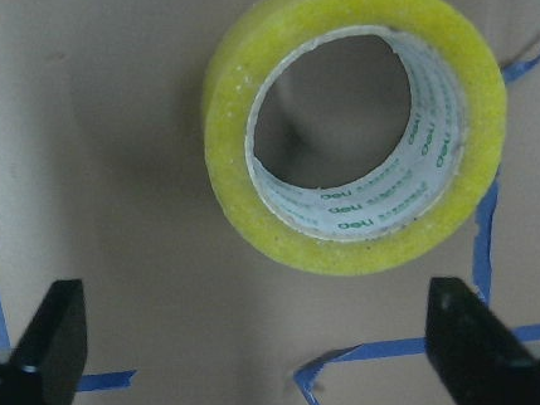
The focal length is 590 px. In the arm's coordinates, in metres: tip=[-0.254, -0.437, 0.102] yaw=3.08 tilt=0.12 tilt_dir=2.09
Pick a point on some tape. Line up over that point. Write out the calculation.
Tape: at (360, 227)
Going straight down, the gripper lands at: (236, 206)
Gap right in the image ~ 0.050 m
Gap up in the image ~ -0.014 m
Image right, in the arm's axes = (cos(yaw), sin(yaw)) = (cos(3.08), sin(3.08)) = (-0.998, 0.062)
Image up, in the arm's axes = (-sin(yaw), cos(yaw)) = (-0.062, -0.998)
Move = gap right * image right + gap up * image up = 0.050 * (-0.998, 0.062) + (-0.014) * (-0.062, -0.998) = (-0.049, 0.017) m
Target = tip + move = (-0.254, -0.437) + (-0.049, 0.017) = (-0.303, -0.420) m
Distance to move = sqrt((-0.049)**2 + 0.017**2) = 0.052 m
Lined up before moving (within 0.02 m)? 0.052 >= 0.02, so no
